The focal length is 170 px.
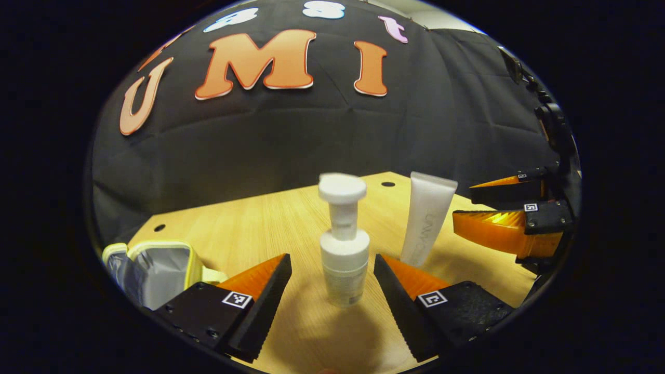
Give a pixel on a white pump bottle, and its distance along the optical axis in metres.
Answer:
(344, 244), 0.123 metres

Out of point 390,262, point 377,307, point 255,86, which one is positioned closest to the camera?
point 390,262

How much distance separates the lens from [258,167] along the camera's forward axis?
0.529 metres

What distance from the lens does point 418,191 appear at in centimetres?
18.0

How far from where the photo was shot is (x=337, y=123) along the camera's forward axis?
56.5 cm

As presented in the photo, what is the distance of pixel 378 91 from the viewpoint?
1.836 feet

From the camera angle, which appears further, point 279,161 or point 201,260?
point 279,161

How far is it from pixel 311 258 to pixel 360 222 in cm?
17.2

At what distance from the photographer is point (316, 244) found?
323 millimetres

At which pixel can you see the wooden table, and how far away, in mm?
[249, 228], 386 mm

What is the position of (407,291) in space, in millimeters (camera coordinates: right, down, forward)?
(47, 72, 77)

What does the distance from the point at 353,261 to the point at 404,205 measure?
40.2 cm

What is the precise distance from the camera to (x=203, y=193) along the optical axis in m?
0.477

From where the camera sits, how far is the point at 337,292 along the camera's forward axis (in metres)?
0.149

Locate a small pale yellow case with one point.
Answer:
(156, 270)

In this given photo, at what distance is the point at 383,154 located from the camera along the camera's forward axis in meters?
0.721

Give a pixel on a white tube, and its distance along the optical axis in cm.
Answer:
[427, 218], 18.1 cm

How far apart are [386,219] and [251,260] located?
0.333m

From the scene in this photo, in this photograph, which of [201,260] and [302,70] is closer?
[201,260]

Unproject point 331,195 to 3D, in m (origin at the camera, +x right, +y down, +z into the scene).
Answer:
(0.000, 0.004, 0.103)

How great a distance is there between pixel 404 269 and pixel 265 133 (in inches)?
21.10
